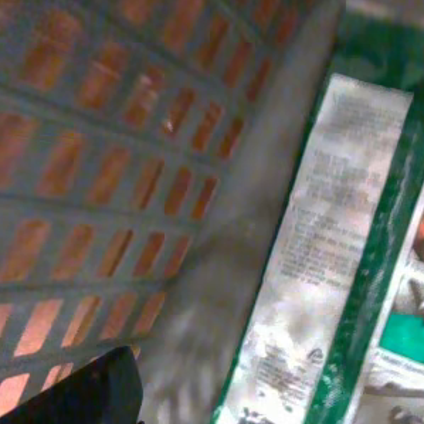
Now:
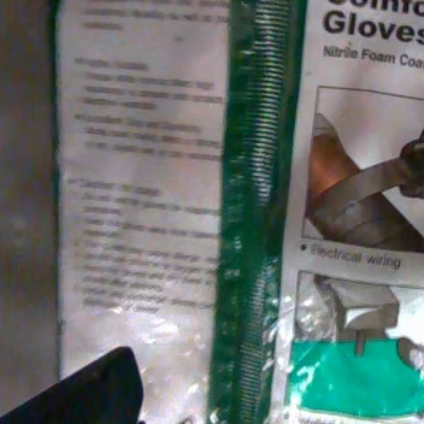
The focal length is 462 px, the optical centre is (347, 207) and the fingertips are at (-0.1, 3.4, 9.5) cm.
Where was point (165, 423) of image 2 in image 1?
[304, 349]
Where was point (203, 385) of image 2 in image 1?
[332, 331]
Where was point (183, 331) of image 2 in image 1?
[329, 298]
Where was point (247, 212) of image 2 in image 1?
[381, 241]
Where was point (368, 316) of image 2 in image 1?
out of view
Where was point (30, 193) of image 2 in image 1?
[262, 213]
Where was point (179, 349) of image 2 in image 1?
[324, 308]
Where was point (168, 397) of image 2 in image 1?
[310, 334]
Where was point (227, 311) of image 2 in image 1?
[356, 292]
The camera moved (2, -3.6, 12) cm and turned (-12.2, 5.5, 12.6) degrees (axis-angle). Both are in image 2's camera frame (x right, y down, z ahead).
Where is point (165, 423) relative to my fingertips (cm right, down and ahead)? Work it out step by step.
In image 1: (304, 349)
Lens distortion: small
Without the rotation = (304, 349) rotated by (12.2, -5.5, -12.6) degrees = (282, 259)
Disparity in y = 259 - 423 = -164 px
Pixels from centre = 259 - 207 = 52 px
Depth = (focal length · move down - pixels from centre · move ahead) / disparity = (462 · (-3.6) - 52 · 12) / (-164) = (-1663.2 - 624) / (-164) = -2287.2 / (-164) = 13.9 cm
Right of the camera = (x - centre x) · depth / focal length = (165 - 347) · 13.9 / 462 = -5.5 cm
Down from the camera = (y - centre y) · depth / focal length = (423 - 207) · 13.9 / 462 = 6.5 cm
Offset = (right, down, depth) - fingertips = (-5.5, 6.5, 13.9) - (-0.1, 3.4, 9.5) = (-5.4, 3.1, 4.4) cm
Would closing now pinch that exact spot? no
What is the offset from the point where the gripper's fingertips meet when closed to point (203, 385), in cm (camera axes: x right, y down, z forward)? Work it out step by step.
In image 1: (332, 331)
Lens distortion: small
Without the rotation = (332, 331) rotated by (12.2, -5.5, -12.6) degrees = (305, 236)
Disparity in y = 236 - 385 = -149 px
Pixels from centre = 236 - 207 = 29 px
Depth = (focal length · move down - pixels from centre · move ahead) / disparity = (462 · (-3.6) - 29 · 12) / (-149) = (-1663.2 - 348) / (-149) = -2011.2 / (-149) = 13.5 cm
Right of the camera = (x - centre x) · depth / focal length = (203 - 347) · 13.5 / 462 = -4.2 cm
Down from the camera = (y - centre y) · depth / focal length = (385 - 207) · 13.5 / 462 = 5.2 cm
Offset = (right, down, depth) - fingertips = (-4.2, 5.2, 13.5) - (-0.1, 3.4, 9.5) = (-4.1, 1.8, 4.0) cm
Would closing now pinch that exact spot? no
